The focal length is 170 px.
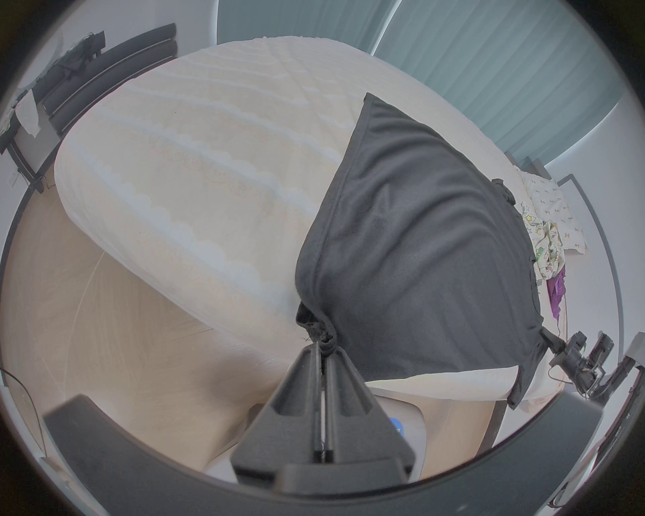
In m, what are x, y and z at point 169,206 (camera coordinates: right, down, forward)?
(-0.124, -0.042, 0.111)

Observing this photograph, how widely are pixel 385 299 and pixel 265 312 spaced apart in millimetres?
91

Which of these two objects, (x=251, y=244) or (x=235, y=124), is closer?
(x=251, y=244)

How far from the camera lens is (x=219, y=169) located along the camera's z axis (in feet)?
0.436

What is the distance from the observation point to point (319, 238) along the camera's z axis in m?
0.130

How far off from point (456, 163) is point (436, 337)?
10.31 inches

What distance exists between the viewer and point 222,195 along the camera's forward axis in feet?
0.414

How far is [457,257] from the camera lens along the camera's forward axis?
0.159 m

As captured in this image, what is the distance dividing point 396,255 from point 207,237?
150 mm

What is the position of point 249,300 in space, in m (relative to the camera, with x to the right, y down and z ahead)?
(-0.050, 0.030, 0.115)

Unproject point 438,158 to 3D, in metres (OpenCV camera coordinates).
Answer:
(0.173, -0.148, 0.206)

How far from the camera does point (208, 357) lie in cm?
41.4

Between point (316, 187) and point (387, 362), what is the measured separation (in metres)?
0.165

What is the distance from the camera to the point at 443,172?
19.6 centimetres

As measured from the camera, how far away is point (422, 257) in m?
0.146

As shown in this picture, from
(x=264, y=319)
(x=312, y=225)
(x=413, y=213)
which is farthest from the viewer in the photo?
(x=413, y=213)

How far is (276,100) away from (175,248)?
0.236 metres

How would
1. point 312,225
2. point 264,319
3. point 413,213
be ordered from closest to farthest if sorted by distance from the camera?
1. point 264,319
2. point 312,225
3. point 413,213

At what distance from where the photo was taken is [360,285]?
4.96 inches

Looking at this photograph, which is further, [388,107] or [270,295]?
[388,107]

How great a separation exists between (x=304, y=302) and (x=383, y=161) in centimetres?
17.7

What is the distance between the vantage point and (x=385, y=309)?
0.128 m

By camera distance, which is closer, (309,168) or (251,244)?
(251,244)
